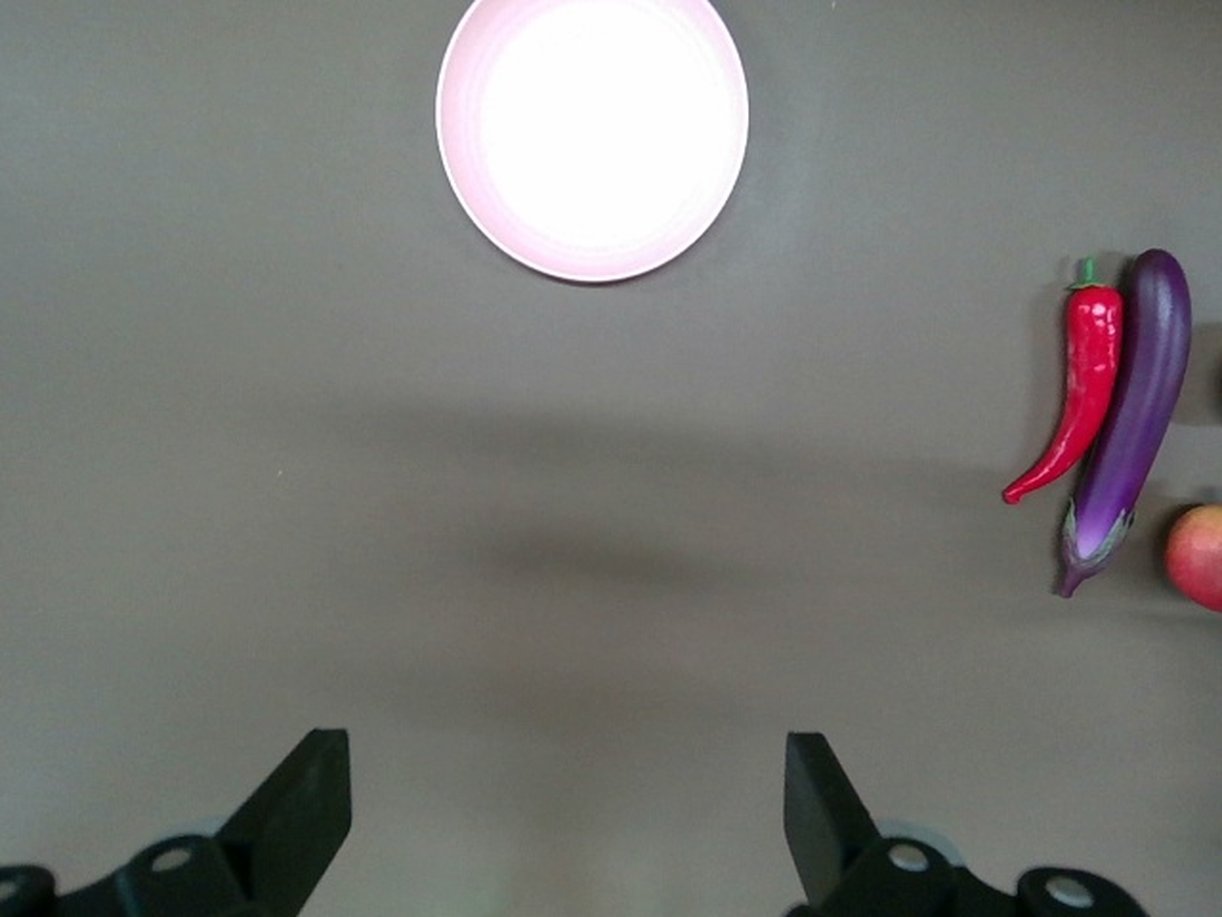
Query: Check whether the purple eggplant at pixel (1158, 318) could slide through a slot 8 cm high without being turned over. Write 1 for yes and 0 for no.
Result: 1
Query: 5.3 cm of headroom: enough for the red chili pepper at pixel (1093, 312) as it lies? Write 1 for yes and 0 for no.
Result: 1
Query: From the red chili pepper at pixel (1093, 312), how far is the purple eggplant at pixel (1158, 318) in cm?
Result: approximately 4 cm
